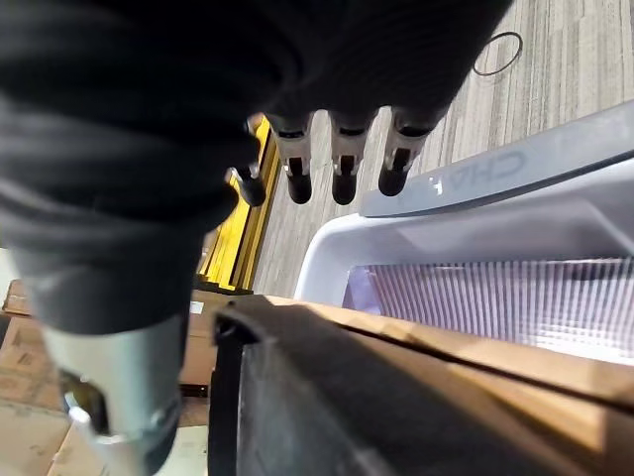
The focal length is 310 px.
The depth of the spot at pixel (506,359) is 12.6 cm.
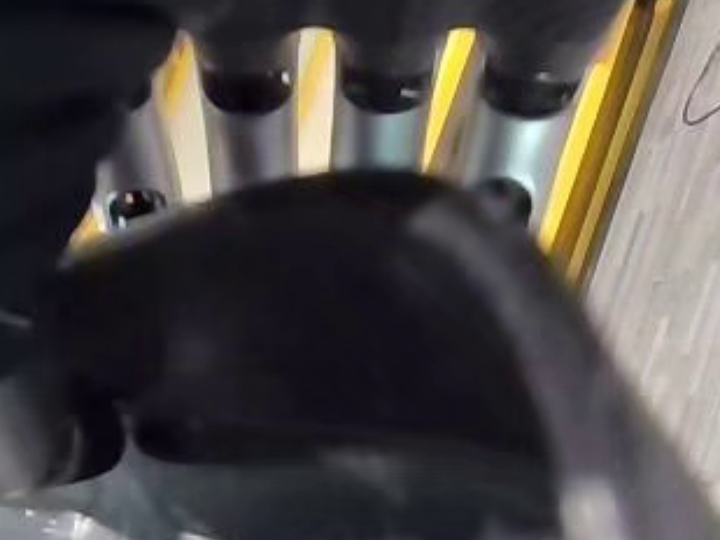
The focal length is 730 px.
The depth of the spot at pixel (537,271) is 10.8 cm.
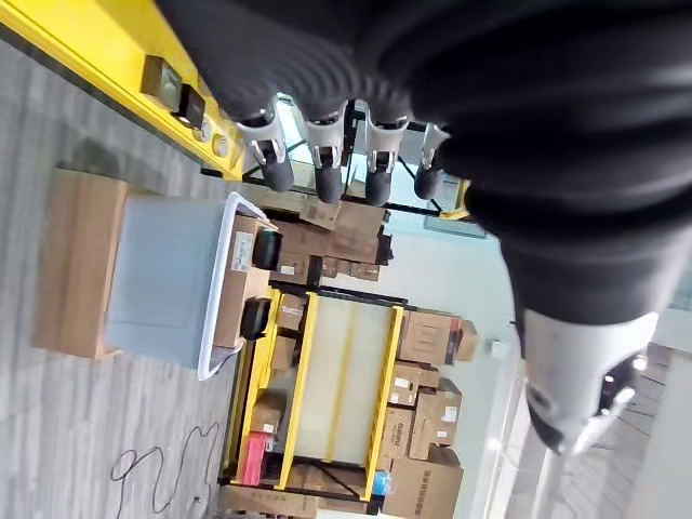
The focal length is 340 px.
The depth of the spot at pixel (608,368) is 10.9 cm.
